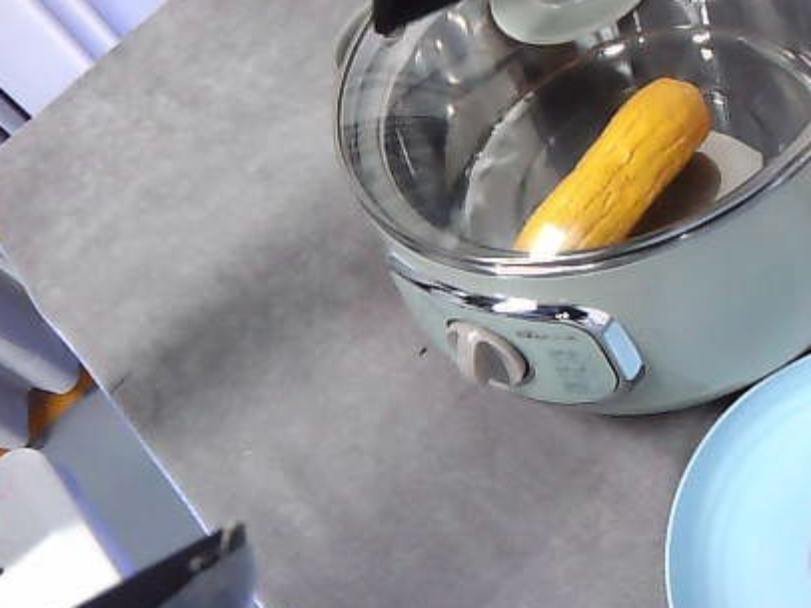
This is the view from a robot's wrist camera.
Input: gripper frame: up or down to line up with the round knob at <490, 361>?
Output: Down.
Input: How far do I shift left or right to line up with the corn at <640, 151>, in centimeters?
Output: 4.6cm to the right.
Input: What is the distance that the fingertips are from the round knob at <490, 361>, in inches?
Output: 9.9in.
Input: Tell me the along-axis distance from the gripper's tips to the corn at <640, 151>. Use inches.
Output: 11.8in.
